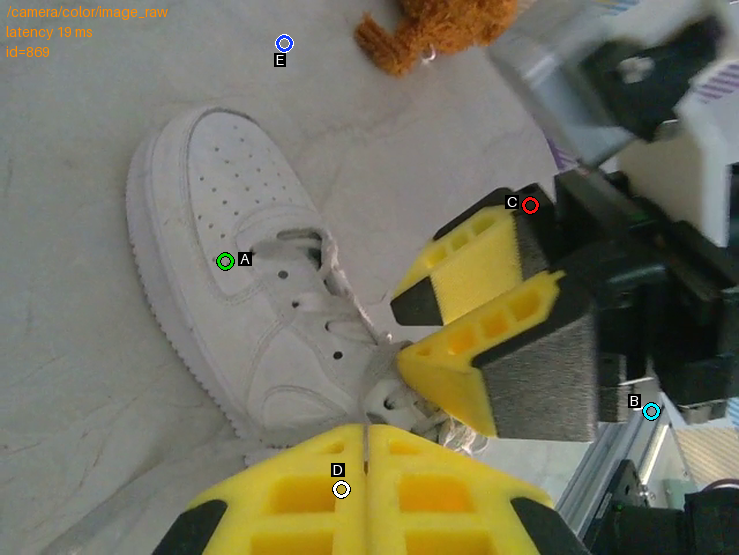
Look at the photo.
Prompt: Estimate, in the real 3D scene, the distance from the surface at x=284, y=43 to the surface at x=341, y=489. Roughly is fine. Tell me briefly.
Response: Best guess: 330 mm.

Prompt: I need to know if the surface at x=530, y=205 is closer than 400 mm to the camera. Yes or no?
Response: yes

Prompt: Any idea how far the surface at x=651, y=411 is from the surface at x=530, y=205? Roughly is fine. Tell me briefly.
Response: About 622 mm, straight-line.

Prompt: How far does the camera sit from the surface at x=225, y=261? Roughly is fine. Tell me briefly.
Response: It's roughly 180 mm from the lens.

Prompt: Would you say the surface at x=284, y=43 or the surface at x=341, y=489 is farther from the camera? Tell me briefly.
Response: the surface at x=284, y=43

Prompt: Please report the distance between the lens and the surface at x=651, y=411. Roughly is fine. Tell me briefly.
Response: 645 mm, roughly.

